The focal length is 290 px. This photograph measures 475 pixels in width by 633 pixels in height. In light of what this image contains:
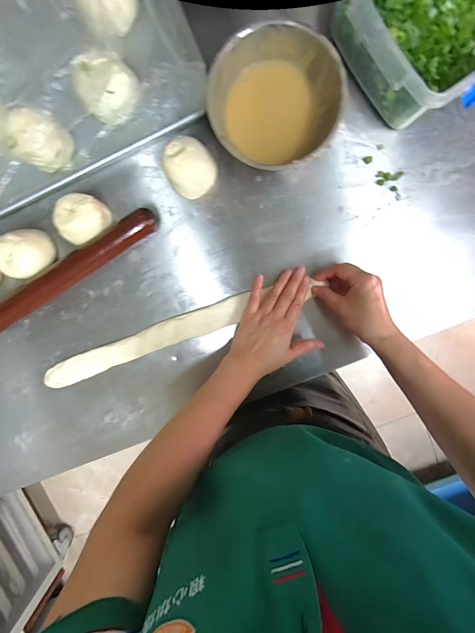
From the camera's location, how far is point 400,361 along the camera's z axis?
362 mm

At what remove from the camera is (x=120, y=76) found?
382 mm

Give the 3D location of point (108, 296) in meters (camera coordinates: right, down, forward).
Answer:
(-0.207, -0.033, 0.468)

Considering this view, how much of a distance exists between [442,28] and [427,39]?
2.7cm

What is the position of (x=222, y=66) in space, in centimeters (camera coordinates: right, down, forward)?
(-1.9, -30.9, 36.0)

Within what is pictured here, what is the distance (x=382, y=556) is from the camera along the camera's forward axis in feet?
0.570

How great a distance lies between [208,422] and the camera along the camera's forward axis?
354mm

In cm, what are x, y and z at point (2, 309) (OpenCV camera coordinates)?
(-36.0, -1.0, 44.7)

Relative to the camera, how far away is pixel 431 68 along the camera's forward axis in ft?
1.243

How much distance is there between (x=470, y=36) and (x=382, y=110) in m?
0.126

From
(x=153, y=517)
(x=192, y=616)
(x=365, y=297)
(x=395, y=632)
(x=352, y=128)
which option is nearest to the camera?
(x=395, y=632)

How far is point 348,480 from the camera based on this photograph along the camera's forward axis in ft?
0.781

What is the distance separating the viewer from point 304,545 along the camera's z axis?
187 mm

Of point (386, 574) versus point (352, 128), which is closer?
point (386, 574)

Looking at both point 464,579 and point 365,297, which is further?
point 365,297

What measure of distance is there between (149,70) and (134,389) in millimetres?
479

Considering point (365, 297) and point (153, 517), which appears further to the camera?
point (365, 297)

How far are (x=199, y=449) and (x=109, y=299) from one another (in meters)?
0.277

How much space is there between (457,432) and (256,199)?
0.397 metres

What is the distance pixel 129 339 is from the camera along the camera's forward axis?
1.530ft

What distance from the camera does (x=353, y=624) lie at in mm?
155

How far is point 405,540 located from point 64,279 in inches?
19.80

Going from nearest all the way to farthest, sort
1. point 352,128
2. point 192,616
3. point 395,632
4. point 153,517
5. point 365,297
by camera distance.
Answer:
point 395,632, point 192,616, point 153,517, point 365,297, point 352,128
